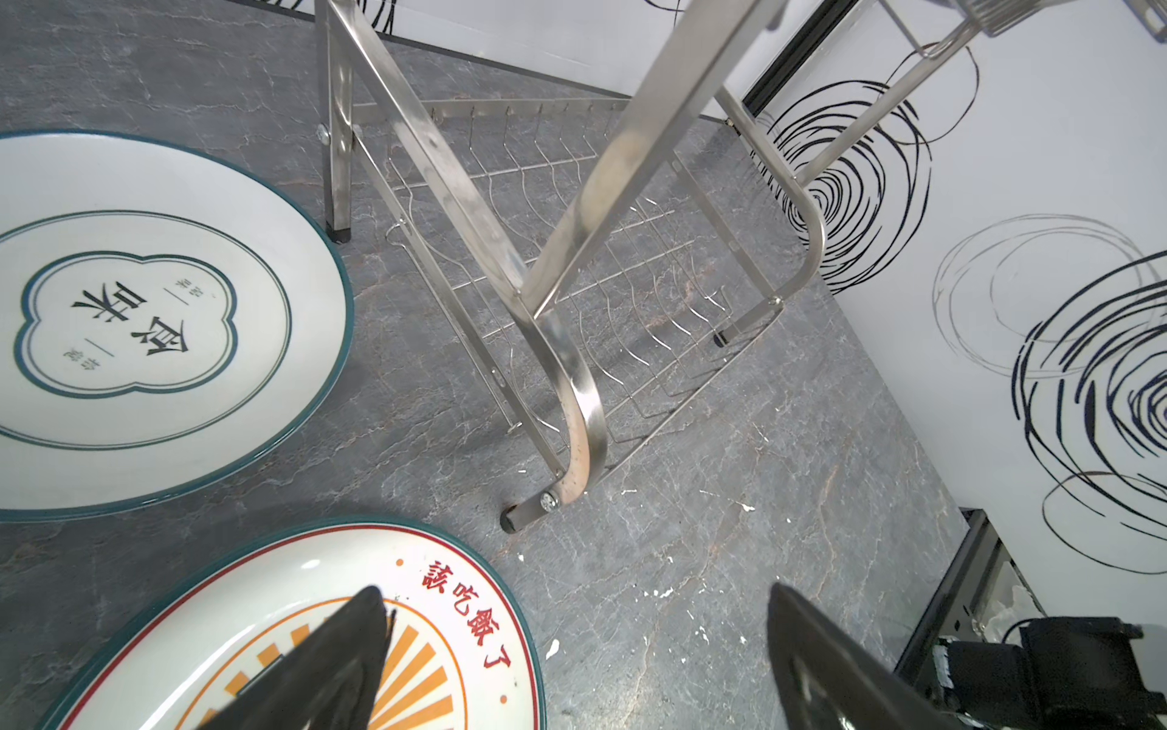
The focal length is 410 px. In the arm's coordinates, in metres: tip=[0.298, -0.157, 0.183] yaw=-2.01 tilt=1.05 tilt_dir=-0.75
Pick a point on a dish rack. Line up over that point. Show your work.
Dish rack: at (569, 241)
Going straight down, the gripper lands at: (432, 613)
Offset right in the picture: about -0.008 m (measured parallel to the ground, though from here the point appears right of the landing spot)
Offset up in the picture: about 0.094 m
Picture right, in the arm's axes = (cos(yaw), sin(yaw)) = (cos(-2.01), sin(-2.01)) = (-0.425, -0.905)
Picture up, in the arm's axes = (-sin(yaw), cos(yaw)) = (0.905, -0.425)
Move = offset right * picture right + offset up * picture up = -0.008 * (-0.425, -0.905) + 0.094 * (0.905, -0.425) = (0.088, -0.033) m
Goal = tip + move = (0.298, -0.157) + (0.088, -0.033) = (0.386, -0.190) m
Length of the move = sqrt(0.088^2 + (-0.033)^2) = 0.094 m
Lined up to begin with (within 0.02 m)? 0.094 >= 0.02, so no
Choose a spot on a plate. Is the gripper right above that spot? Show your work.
Plate: at (176, 292)
Going straight down, the gripper lands at: (432, 613)
Offset right in the picture: about -0.163 m
Offset up in the picture: about 0.148 m
Picture right, in the arm's axes = (cos(yaw), sin(yaw)) = (cos(-2.01), sin(-2.01)) = (-0.425, -0.905)
Picture up, in the arm's axes = (-sin(yaw), cos(yaw)) = (0.905, -0.425)
Move = offset right * picture right + offset up * picture up = -0.163 * (-0.425, -0.905) + 0.148 * (0.905, -0.425) = (0.203, 0.085) m
Goal = tip + move = (0.298, -0.157) + (0.203, 0.085) = (0.501, -0.072) m
Length of the move = sqrt(0.203^2 + 0.085^2) = 0.220 m
Lined up (within 0.02 m)? 0.220 >= 0.02, so no
